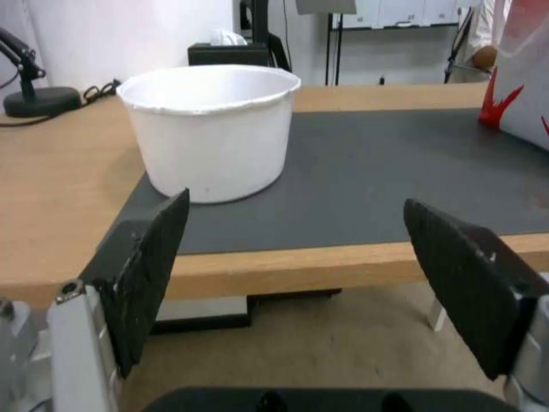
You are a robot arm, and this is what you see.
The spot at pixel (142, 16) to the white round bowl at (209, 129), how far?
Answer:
Somewhere around 65.0 cm.
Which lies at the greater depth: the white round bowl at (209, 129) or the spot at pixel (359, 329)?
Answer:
My answer is the spot at pixel (359, 329).
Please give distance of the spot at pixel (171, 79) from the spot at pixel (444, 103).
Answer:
About 61.5 cm, straight-line.
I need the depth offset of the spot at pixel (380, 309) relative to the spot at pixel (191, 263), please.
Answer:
Roughly 103.2 cm.
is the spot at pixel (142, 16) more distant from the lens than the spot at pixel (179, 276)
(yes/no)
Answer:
Yes.
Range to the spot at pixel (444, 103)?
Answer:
About 66.4 cm from the camera.
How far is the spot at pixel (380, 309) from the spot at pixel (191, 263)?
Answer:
About 122.8 cm, straight-line.
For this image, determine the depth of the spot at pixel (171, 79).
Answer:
Roughly 43.6 cm from the viewpoint.
